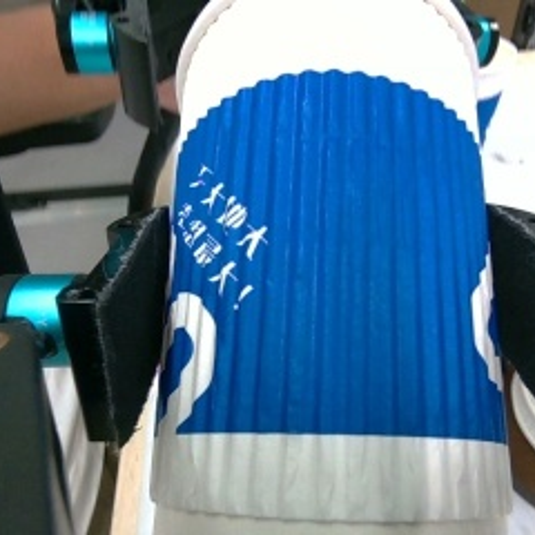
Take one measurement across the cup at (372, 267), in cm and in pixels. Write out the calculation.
Physical size ≈ 5.3 cm
Endpoints: (170, 267), (489, 267)
Apparent size = 489 - 170 = 319 px
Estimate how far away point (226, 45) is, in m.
0.091
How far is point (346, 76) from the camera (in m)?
0.081
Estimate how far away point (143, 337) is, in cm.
8.3
